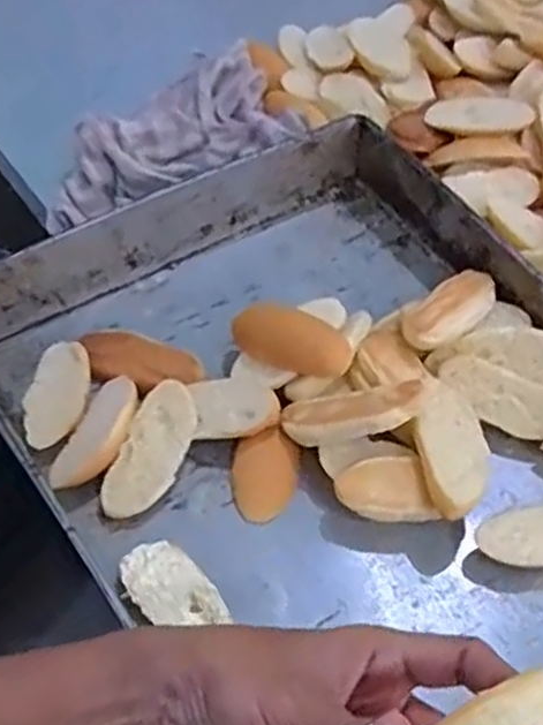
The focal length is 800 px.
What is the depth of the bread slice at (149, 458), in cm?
52.0
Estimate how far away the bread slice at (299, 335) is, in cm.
54.7
